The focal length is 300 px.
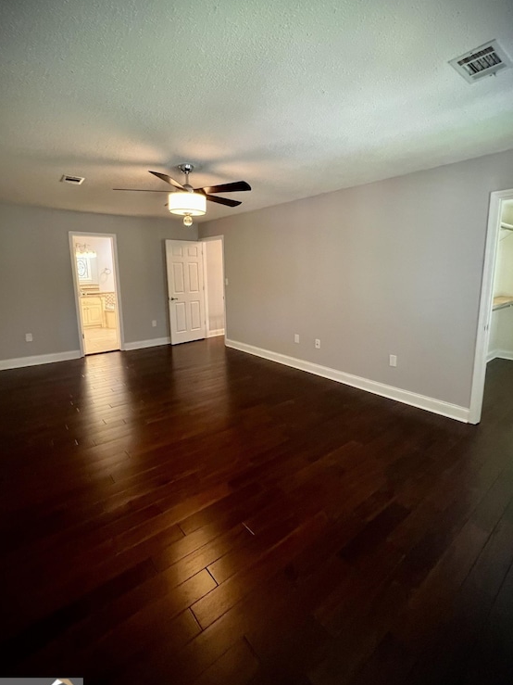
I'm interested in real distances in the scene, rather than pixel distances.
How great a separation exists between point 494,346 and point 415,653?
4949 millimetres

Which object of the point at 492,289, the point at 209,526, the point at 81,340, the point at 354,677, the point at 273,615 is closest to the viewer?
the point at 354,677

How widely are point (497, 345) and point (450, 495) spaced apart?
395 cm

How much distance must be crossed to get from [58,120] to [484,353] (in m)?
3.90

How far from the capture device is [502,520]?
1.90m

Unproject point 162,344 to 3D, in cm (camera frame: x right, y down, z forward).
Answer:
(-192, 0, 629)

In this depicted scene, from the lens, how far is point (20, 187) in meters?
3.47

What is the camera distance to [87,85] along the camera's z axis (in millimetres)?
1559

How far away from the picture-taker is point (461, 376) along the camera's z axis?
9.78 feet

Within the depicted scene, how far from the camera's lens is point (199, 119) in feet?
6.24

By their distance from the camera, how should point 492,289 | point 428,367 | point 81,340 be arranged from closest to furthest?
point 492,289 < point 428,367 < point 81,340

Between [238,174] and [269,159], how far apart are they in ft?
1.78

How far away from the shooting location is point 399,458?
2.47 metres

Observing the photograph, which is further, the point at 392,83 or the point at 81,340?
the point at 81,340

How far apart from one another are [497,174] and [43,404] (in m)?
5.08

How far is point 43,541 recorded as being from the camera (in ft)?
5.94

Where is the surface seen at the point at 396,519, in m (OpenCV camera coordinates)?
(0.84, 1.05, 1.90)

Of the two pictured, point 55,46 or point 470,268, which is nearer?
point 55,46

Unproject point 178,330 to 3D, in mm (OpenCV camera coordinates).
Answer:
(-1611, -287, 6299)

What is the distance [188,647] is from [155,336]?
17.8 ft

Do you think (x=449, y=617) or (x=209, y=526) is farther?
(x=209, y=526)

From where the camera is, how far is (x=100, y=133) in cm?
212

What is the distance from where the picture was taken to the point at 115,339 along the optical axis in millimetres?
6644
